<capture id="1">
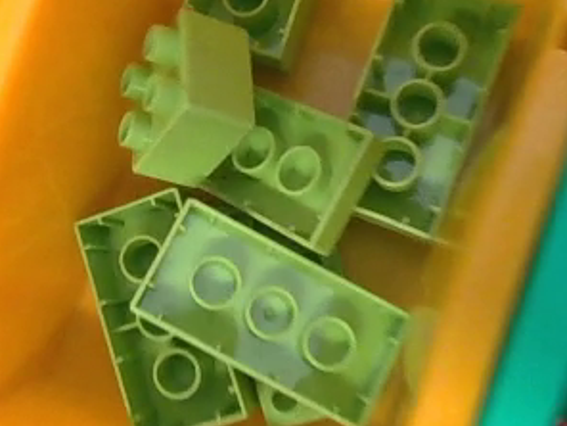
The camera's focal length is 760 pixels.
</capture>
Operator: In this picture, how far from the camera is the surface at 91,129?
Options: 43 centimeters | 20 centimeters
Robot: 20 centimeters
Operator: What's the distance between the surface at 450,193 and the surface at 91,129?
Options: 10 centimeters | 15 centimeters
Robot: 10 centimeters
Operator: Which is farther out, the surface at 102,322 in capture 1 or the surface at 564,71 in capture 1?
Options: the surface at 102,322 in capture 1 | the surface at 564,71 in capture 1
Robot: the surface at 102,322 in capture 1
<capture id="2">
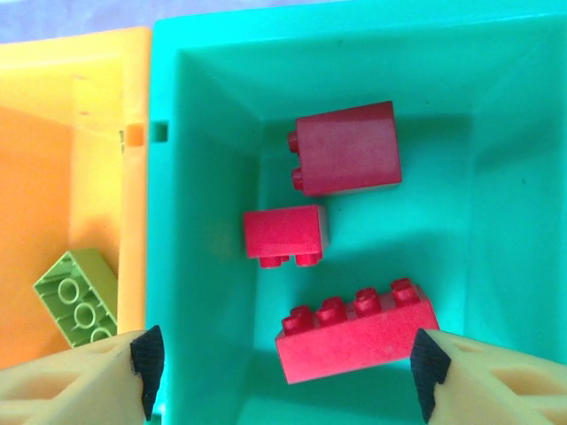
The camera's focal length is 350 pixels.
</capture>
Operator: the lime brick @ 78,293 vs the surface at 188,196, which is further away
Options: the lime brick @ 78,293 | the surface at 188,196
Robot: the lime brick @ 78,293
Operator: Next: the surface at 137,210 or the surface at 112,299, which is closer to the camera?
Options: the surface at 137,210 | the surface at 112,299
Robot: the surface at 137,210
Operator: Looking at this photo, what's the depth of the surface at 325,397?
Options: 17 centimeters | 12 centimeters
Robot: 17 centimeters
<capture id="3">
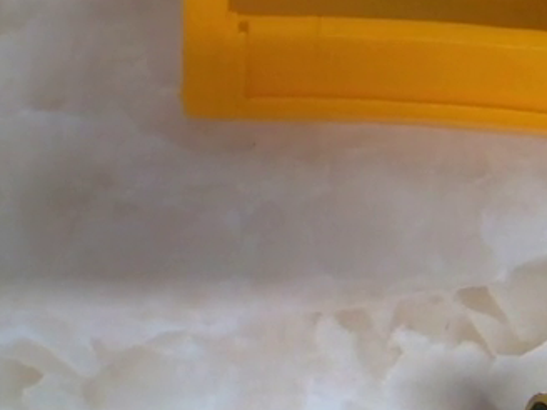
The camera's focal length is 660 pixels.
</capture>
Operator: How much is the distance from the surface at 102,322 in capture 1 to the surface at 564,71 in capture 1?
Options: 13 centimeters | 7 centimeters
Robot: 13 centimeters
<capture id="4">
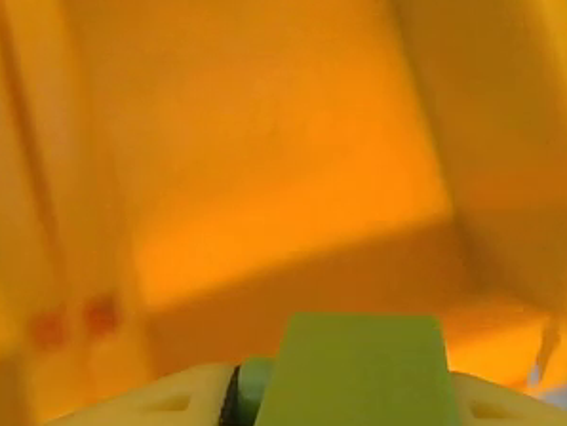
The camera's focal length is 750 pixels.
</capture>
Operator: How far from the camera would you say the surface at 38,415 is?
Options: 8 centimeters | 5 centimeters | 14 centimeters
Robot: 14 centimeters
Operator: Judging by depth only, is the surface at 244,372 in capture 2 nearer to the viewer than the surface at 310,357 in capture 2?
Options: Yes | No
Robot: No
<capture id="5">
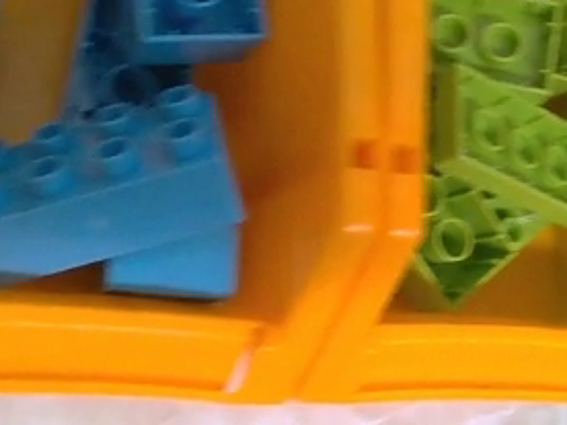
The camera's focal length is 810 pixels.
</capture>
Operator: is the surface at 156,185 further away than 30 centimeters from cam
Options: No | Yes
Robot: No
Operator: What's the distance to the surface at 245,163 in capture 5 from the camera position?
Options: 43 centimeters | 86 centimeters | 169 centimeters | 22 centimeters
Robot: 22 centimeters
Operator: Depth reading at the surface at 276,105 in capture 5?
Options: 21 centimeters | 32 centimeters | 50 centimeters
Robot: 21 centimeters
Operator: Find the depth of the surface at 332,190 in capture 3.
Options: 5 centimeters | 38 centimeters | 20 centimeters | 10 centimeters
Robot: 20 centimeters
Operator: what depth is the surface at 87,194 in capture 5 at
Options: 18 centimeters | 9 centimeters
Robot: 18 centimeters
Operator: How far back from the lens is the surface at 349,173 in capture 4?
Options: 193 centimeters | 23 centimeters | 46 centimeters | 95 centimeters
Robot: 23 centimeters
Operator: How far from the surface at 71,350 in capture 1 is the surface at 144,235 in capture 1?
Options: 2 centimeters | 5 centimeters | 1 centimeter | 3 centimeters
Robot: 5 centimeters
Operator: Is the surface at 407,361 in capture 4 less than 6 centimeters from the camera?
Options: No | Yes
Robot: No
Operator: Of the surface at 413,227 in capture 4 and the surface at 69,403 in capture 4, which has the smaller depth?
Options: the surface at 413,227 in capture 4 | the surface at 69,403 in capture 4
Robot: the surface at 69,403 in capture 4
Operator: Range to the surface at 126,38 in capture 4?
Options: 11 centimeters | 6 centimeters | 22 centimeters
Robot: 22 centimeters
